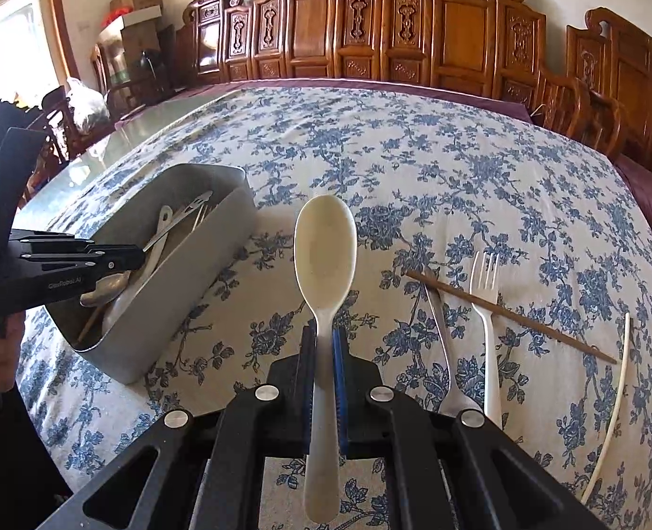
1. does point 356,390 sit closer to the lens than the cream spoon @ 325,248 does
yes
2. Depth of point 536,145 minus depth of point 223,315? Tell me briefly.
by 17.6 cm
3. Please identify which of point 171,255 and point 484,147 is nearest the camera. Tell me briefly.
It looks like point 171,255 is nearer.
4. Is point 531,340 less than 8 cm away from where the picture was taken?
no
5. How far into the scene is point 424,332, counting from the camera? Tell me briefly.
The depth is 18.8 cm.
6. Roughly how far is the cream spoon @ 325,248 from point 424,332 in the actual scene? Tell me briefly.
Approximately 9.7 cm.
